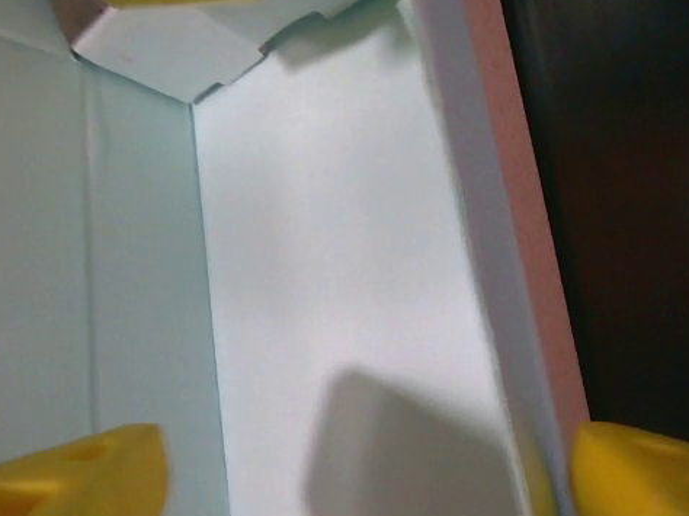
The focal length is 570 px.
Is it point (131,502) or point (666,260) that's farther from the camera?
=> point (666,260)
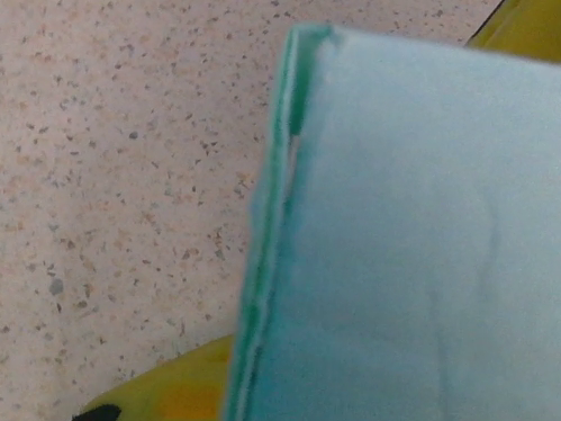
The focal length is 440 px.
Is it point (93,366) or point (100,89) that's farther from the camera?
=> point (100,89)
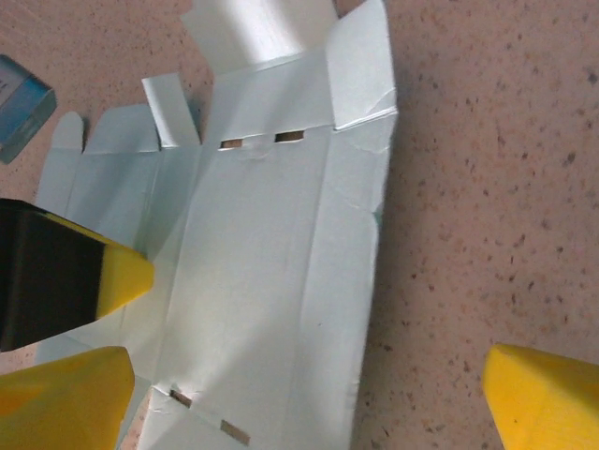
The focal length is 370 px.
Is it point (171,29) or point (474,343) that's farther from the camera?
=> point (171,29)
